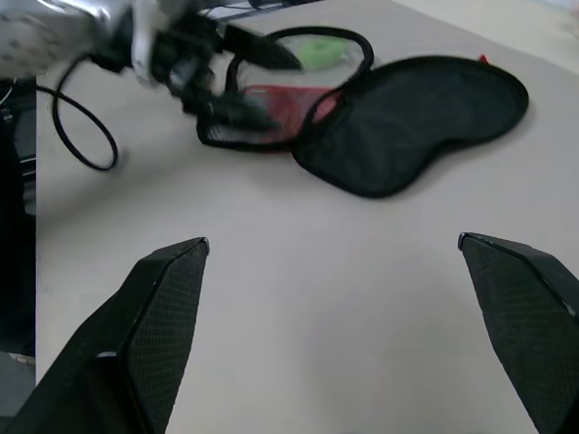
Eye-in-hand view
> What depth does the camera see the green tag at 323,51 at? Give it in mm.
About 495mm
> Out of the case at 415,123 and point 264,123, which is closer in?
Point 264,123
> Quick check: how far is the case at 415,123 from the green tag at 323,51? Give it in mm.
About 198mm
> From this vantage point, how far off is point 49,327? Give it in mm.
About 244mm
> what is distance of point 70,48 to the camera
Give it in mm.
About 278mm
